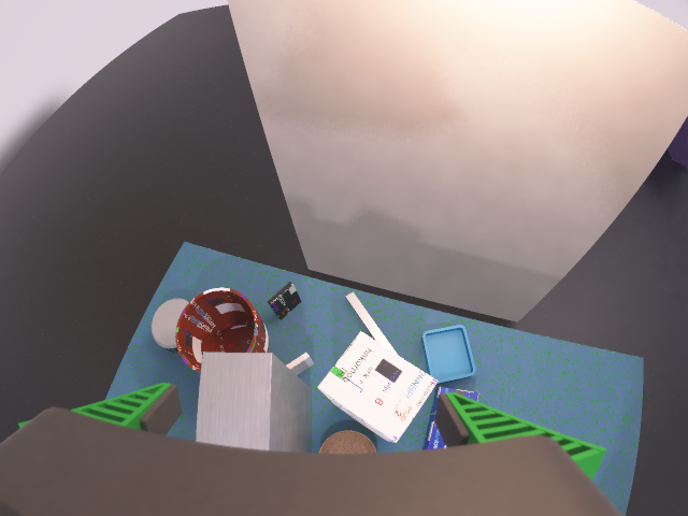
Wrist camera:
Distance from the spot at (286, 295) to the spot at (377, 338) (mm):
142
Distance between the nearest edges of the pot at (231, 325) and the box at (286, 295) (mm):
19
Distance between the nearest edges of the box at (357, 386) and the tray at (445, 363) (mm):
34
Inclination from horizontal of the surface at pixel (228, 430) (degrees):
0
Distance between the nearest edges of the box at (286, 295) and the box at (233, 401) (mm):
104
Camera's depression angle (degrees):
59
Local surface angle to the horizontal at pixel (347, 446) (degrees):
0
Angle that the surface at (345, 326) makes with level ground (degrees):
0
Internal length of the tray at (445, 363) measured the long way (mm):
68
